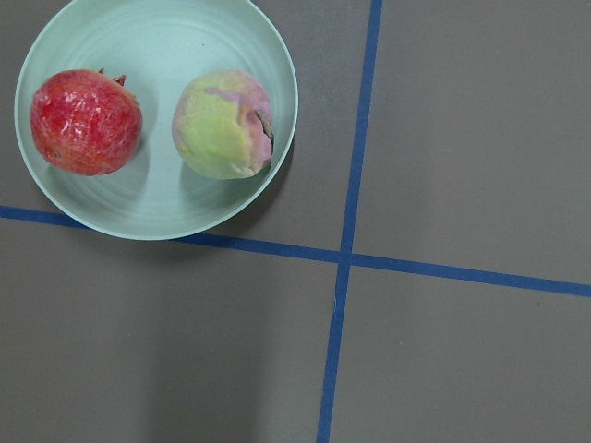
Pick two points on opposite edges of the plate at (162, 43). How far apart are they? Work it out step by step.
Actual size ≈ 22.5 cm
Edge pixels: (15, 119), (295, 119)
Size in the image = 295 - 15 = 280 px
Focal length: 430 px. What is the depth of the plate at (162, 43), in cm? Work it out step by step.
Depth = focal length · actual size / size in the image = 430 · 22.5 / 280 = 34.6 cm
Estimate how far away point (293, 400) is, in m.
0.346
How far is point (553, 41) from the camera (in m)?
0.387
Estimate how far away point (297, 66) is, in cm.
38.0
